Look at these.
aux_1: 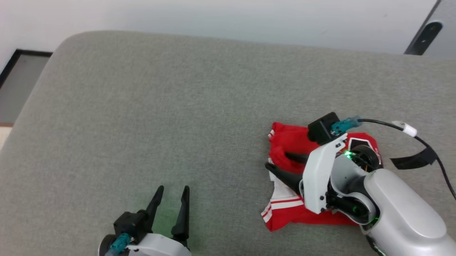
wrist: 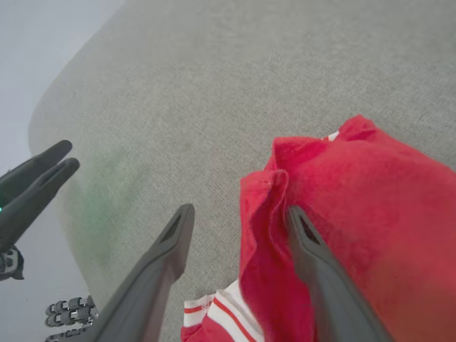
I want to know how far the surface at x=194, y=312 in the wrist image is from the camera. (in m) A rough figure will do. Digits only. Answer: 0.16
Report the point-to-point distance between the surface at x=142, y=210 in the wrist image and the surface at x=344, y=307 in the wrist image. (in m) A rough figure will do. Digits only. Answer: 0.19
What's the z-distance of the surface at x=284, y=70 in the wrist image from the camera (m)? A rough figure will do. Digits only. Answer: 0.21
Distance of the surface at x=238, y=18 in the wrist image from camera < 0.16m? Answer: No.
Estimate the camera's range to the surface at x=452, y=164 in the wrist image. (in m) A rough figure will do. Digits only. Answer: 0.13
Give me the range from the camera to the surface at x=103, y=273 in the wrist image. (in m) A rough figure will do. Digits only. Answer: 0.22
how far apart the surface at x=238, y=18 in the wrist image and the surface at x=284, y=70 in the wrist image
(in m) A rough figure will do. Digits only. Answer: 0.12
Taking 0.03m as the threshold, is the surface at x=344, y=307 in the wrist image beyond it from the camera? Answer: Yes.
